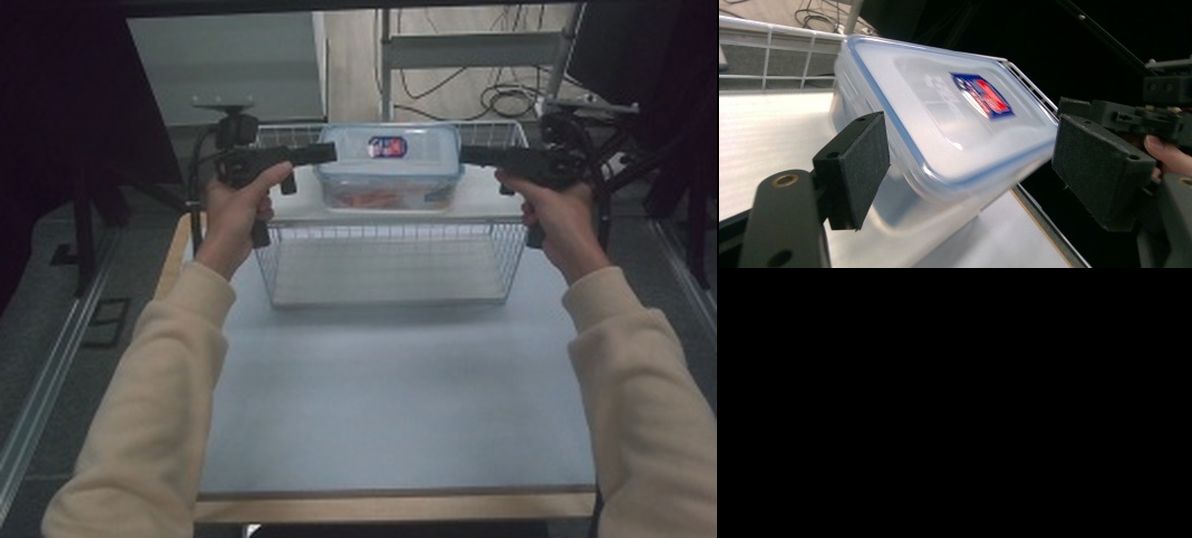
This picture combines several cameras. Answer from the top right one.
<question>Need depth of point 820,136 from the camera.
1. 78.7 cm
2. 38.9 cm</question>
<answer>2</answer>
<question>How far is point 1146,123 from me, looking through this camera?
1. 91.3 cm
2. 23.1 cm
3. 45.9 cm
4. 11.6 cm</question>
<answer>2</answer>
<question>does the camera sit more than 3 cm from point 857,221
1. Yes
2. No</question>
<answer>1</answer>
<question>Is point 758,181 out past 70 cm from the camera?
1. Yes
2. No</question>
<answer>2</answer>
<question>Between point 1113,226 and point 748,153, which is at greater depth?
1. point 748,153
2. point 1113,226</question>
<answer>1</answer>
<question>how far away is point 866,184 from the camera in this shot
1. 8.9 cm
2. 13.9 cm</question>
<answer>1</answer>
